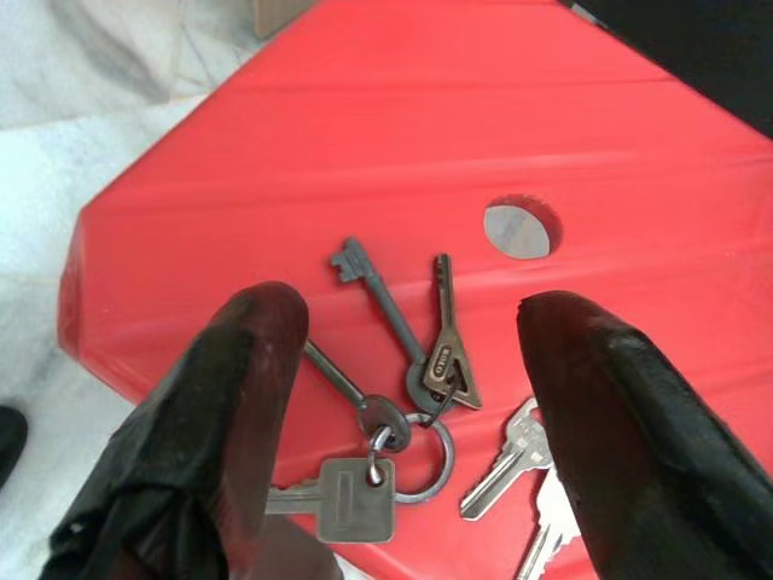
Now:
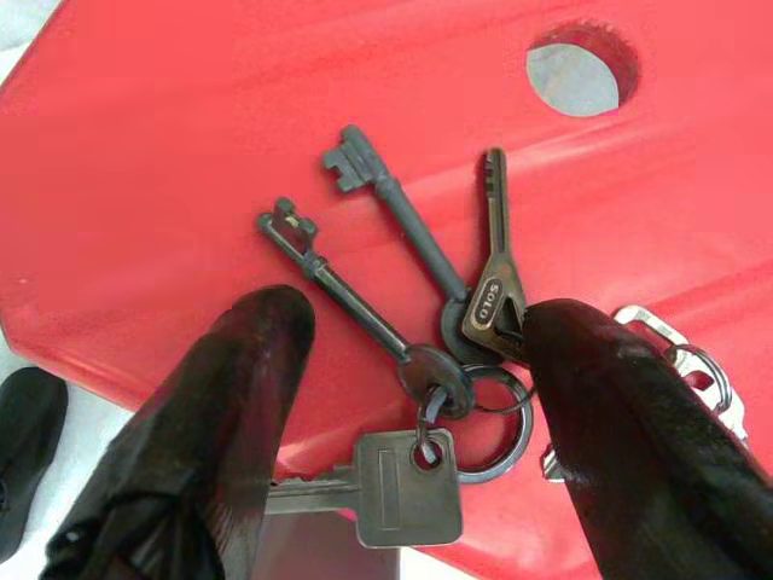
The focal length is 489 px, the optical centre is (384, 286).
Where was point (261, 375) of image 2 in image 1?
on the gripper
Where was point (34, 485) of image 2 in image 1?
out of view
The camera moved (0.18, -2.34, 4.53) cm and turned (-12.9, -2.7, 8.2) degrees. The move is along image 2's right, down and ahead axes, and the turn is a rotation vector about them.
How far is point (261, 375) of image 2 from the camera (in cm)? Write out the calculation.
Match in image 1: it moves with the camera, so can't triangulate
Estimated depth ≈ 7.1 cm
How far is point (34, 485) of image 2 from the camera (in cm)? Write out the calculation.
Match in image 1: out of view, so can't triangulate
Estimated depth ≈ 50.6 cm
